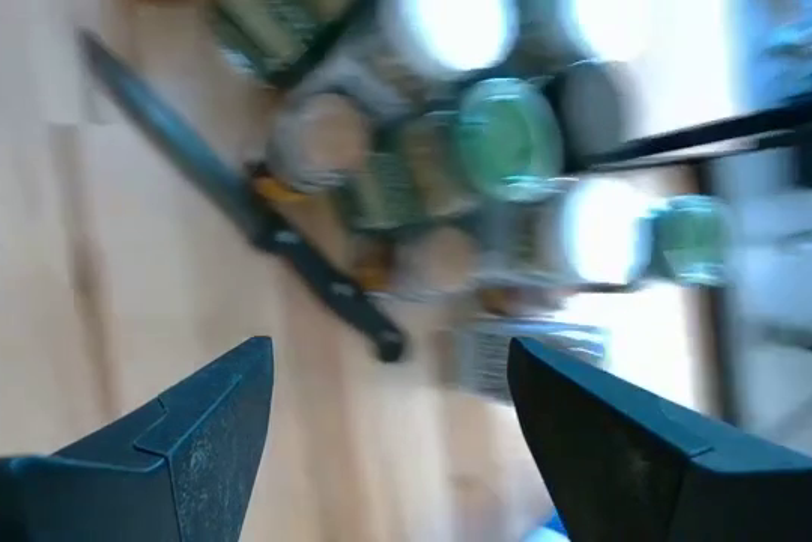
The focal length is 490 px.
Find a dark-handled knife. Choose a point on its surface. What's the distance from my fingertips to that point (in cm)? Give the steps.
Where the fingertips would meet: pixel (395, 354), depth ≈ 10.9 cm
Dark-handled knife: pixel (259, 220), depth ≈ 23.5 cm
Forward = object depth - fingertip depth = 23.5 - 10.9 = 12.6 cm
Right of the fingertips ≈ -5.3 cm
Down from the fingertips ≈ -4.3 cm
Straight-line distance = √(forward² + right² + down²) = √(12.6² + (-5.3)² + (-4.3)²) = 14.3 cm
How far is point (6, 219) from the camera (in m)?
0.190
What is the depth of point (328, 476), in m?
0.256
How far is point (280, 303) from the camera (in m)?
0.246
